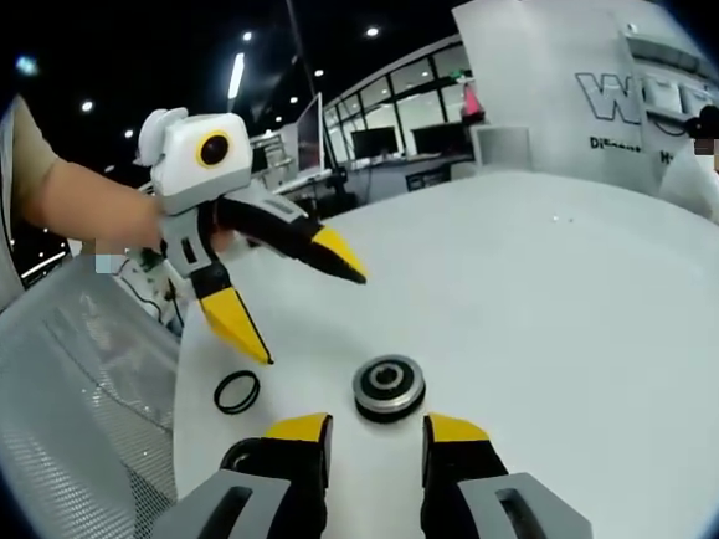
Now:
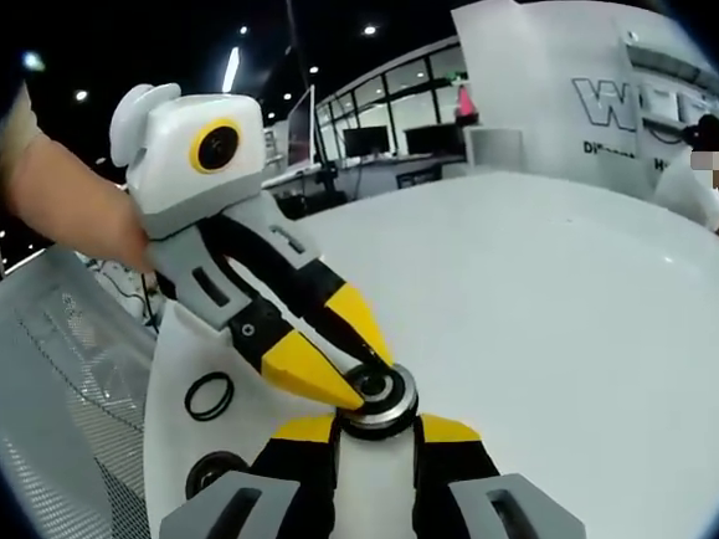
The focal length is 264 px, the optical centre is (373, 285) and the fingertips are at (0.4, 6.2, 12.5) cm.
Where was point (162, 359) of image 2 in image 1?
[187, 357]
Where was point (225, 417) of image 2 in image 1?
[253, 410]
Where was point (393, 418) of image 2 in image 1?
[402, 404]
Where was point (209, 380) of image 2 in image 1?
[236, 377]
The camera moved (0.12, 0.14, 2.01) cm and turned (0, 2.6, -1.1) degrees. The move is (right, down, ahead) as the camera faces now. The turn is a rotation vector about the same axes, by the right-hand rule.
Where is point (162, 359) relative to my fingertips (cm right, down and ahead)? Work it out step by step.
In image 1: (187, 357)
Lens distortion: too large to triangulate
Depth by eye ≈ 19.3 cm
Right of the camera ≈ -21.1 cm
Down from the camera ≈ 7.4 cm
Offset = (right, down, depth) - fingertips = (-21.1, 7.4, 19.3) - (0.4, 6.2, 12.5) = (-21.5, 1.2, 6.8) cm
Between the fingers? no
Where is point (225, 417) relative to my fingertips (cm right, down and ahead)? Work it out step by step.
In image 1: (253, 410)
Lens distortion: too large to triangulate
Depth by eye ≈ 13.5 cm
Right of the camera ≈ -9.6 cm
Down from the camera ≈ 8.5 cm
Offset = (right, down, depth) - fingertips = (-9.6, 8.5, 13.5) - (0.4, 6.2, 12.5) = (-10.0, 2.3, 1.0) cm
Between the fingers? no
